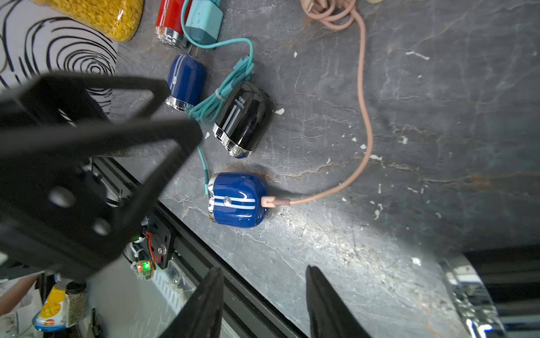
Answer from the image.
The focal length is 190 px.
The lateral shift required before the jaws line up with the green charger at (205,18) is 74 mm left.
From the wrist cam's viewpoint, getting the tool on the green charger at (205,18) means going up.
Along the gripper's pointing direction, the green charger at (205,18) lies ahead of the fingertips by 221 mm.
